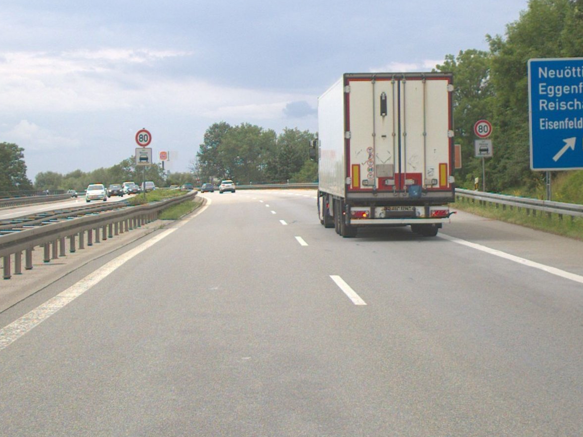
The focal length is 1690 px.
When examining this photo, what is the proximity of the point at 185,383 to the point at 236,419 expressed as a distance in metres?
1.93

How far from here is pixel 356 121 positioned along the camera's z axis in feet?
128

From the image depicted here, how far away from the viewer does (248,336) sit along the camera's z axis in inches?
645

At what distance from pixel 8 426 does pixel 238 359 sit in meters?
4.09

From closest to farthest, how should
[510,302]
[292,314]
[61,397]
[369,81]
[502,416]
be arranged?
[502,416] → [61,397] → [292,314] → [510,302] → [369,81]

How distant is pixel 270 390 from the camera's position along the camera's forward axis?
12.2 m

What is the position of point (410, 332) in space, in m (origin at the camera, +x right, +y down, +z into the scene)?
(1.17, 1.12, 16.84)

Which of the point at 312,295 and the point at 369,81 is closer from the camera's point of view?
the point at 312,295

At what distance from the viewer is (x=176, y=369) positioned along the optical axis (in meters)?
13.6

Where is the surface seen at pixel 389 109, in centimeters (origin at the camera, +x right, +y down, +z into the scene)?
(226, -249, 3889)

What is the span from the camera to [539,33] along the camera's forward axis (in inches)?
3125

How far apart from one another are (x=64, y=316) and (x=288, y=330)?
2.95 meters

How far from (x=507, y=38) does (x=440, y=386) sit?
6757 cm

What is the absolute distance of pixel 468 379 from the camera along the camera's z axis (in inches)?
508

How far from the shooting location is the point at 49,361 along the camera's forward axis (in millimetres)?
13974

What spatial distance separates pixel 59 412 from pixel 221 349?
4174 mm

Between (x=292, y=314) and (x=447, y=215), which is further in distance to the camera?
(x=447, y=215)

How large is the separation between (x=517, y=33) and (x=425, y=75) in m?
41.9

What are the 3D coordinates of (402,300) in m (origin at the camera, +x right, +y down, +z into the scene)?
(1.36, 1.01, 20.91)

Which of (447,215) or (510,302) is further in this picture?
(447,215)

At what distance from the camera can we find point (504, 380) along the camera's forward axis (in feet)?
42.2

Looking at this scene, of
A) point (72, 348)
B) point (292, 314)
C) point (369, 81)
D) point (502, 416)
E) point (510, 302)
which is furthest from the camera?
point (369, 81)

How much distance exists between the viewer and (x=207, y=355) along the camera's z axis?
1454 centimetres
